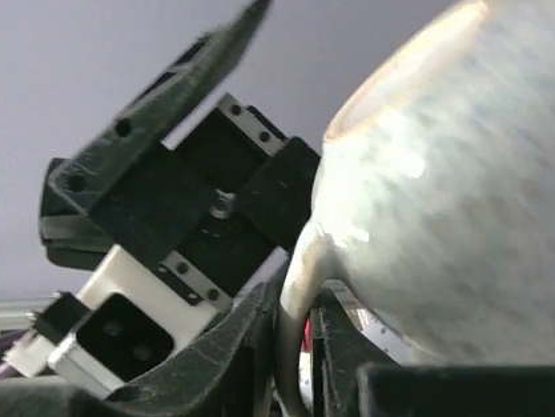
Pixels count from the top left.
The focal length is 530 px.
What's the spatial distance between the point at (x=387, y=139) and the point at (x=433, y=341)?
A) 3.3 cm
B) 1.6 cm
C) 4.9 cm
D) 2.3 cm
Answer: C)
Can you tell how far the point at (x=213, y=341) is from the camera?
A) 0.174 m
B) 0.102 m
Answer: B)
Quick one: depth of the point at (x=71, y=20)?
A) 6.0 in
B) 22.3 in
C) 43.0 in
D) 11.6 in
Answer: B)
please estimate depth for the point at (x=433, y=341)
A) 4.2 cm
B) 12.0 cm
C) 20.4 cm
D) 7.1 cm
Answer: B)
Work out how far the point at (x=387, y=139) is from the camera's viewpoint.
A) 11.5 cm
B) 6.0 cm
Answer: A)
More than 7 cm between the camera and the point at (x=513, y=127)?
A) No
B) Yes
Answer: B)
